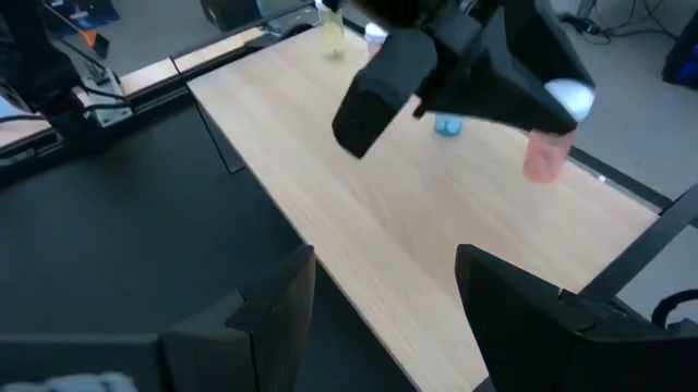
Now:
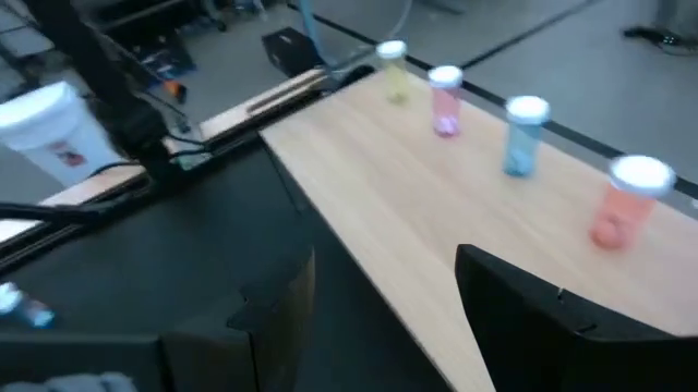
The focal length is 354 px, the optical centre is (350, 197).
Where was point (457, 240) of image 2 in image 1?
[388, 197]
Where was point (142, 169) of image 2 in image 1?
[47, 123]
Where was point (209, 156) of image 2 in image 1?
[131, 112]
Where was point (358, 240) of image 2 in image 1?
[289, 197]
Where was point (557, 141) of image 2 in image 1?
hidden
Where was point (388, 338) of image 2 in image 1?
[322, 297]
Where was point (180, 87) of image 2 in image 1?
[100, 39]
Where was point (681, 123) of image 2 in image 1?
[594, 105]
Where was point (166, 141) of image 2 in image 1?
[77, 92]
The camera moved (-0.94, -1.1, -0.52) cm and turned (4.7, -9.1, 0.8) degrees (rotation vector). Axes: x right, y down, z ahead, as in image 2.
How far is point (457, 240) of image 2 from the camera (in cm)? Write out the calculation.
Match in image 1: (388, 197)
Lens distortion: small
Without the rotation = (388, 197) rotated by (-4.7, 9.1, -0.8) degrees = (447, 226)
Disparity in y = 226 − 240 = -14 px
Pixels from centre = 226 − 197 = 29 px
Depth = (focal length × move down − pixels from centre × move ahead) ÷ disparity = (354 × (-1.1) − 29 × (-0.52)) ÷ (-14) = (-389.4 − (-15.08)) ÷ (-14) = -374.32 ÷ (-14) = 26.7 cm
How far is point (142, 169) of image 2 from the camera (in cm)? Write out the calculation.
Match in image 1: (47, 123)
Lens distortion: small
Without the rotation = (47, 123) rotated by (-4.7, 9.1, -0.8) degrees = (136, 163)
Disparity in x = 136 − 142 = -6 px, too small to triangulate
Depth by eye ≈ 67.7 cm
